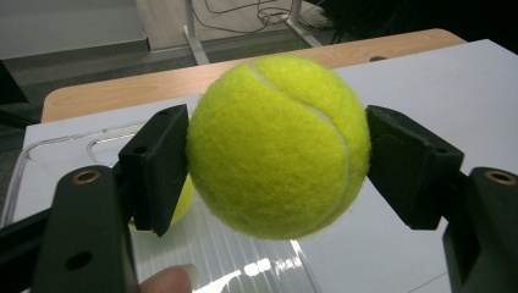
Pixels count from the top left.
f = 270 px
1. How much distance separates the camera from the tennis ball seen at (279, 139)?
81 mm.
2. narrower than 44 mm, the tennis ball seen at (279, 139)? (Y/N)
N.
